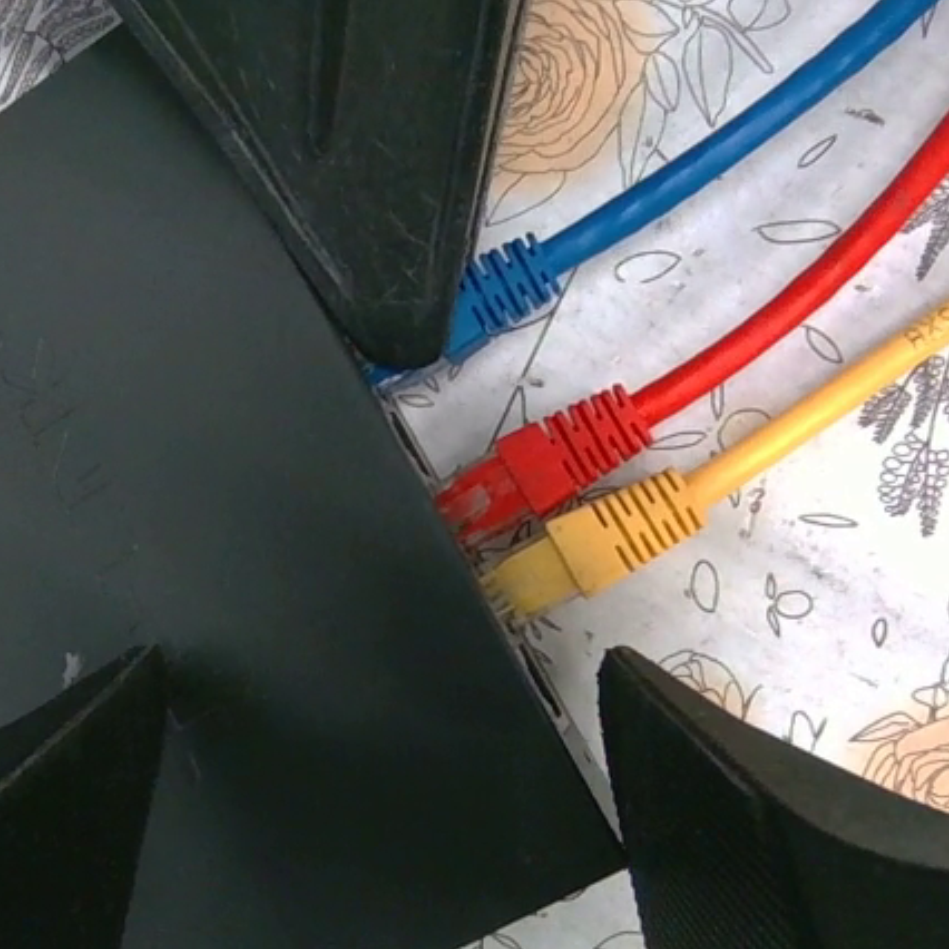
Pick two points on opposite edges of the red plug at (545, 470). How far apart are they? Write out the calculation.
Real span ≈ 1.3 cm
Opposite edges: (519, 431), (566, 501)
Apparent span = √((566 − 519)² + (501 − 431)²) = 84 px
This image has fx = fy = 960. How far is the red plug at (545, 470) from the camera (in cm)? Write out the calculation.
Distance = focal length × real span / apparent span = 960 × 1.3 / 84 = 14.9 cm
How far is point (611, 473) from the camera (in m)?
0.161
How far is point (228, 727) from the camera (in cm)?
14.8
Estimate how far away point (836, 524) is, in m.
0.153
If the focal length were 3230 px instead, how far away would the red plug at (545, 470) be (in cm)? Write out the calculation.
Distance = focal length × real span / apparent span = 3230 × 1.3 / 84 = 50.0 cm
